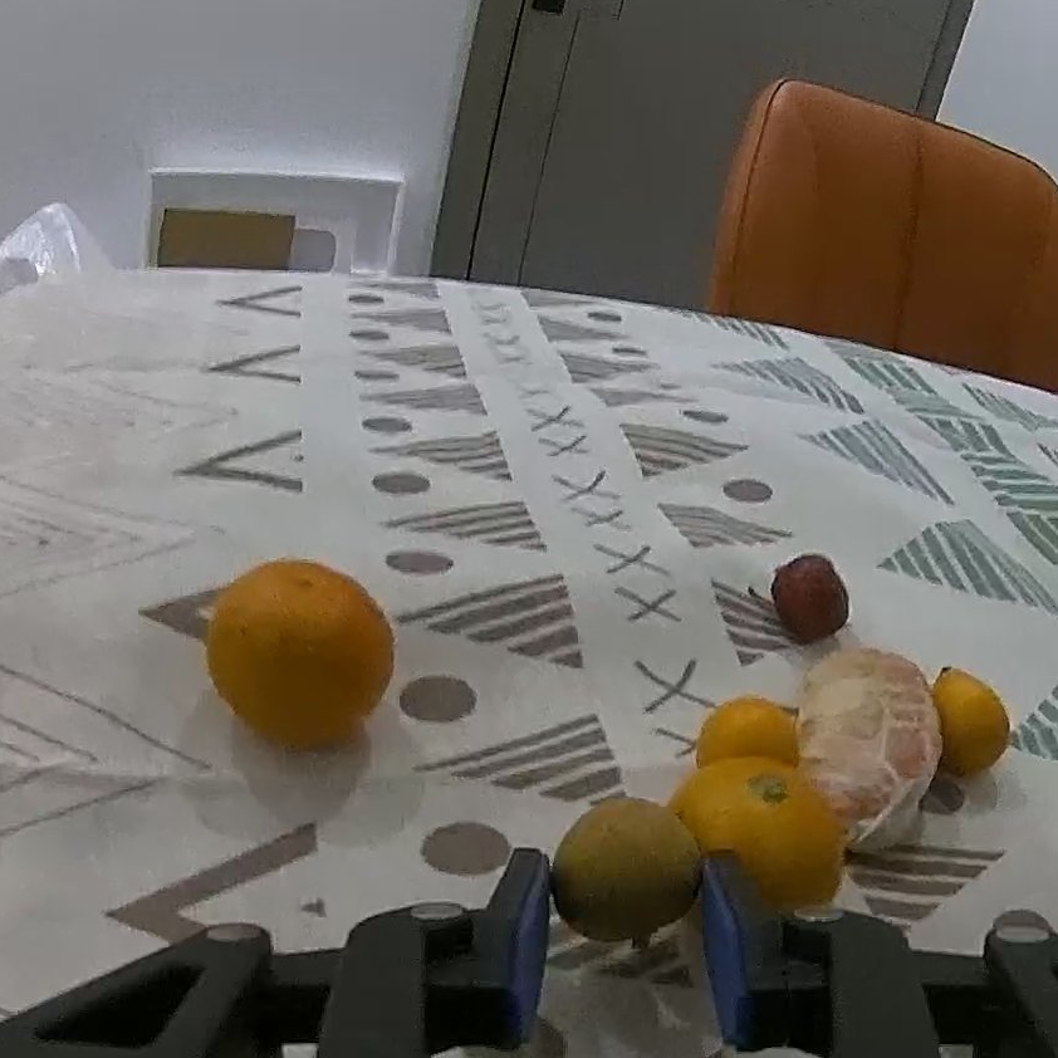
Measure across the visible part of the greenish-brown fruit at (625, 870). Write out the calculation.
True size ≈ 2.3 cm
Opposite edges: (616, 941), (635, 799)
Size in the image = √((635 - 616)² + (941 - 799)²) = 143 px
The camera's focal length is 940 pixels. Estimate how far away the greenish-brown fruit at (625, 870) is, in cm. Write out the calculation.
Distance = focal length · true size / size in the image = 940 · 2.3 / 143 = 15.1 cm
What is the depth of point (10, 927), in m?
0.143
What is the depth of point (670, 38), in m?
1.392
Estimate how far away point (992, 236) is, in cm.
79.4
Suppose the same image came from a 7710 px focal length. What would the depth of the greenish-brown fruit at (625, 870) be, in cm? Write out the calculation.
Distance = focal length · true size / size in the image = 7710 · 2.3 / 143 = 124.0 cm
